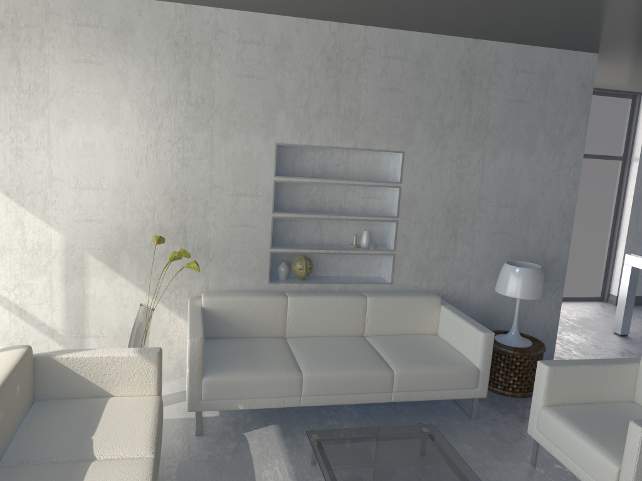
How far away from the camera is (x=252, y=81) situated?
368cm

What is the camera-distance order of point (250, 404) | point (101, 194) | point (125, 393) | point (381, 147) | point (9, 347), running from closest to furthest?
1. point (9, 347)
2. point (125, 393)
3. point (250, 404)
4. point (101, 194)
5. point (381, 147)

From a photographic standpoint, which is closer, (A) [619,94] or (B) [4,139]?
(B) [4,139]

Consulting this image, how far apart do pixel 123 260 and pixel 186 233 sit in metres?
0.45

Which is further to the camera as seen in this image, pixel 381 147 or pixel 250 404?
pixel 381 147

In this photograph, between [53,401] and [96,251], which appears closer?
[53,401]

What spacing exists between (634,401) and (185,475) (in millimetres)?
2506

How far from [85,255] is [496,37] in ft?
10.4

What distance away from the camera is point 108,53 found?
3.45 meters

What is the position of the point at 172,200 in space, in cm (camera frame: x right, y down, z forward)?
(-99, -27, 370)

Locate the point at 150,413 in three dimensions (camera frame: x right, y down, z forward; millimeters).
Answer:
(-811, 823, 2639)

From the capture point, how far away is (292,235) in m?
4.15

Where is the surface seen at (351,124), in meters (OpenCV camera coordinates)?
(0.21, -0.81, 3.88)

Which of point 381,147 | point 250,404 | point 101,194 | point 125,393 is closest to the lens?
point 125,393

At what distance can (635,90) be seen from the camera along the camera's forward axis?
20.4 ft

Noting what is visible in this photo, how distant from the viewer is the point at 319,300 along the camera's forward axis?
3815 mm

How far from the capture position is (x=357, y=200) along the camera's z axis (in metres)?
4.22

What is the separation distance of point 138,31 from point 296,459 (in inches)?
107

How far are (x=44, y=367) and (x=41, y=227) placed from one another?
118cm

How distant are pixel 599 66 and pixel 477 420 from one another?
322 centimetres

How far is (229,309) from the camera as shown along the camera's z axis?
3.68 metres

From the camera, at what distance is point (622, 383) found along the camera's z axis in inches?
123

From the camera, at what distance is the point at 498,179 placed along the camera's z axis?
422cm
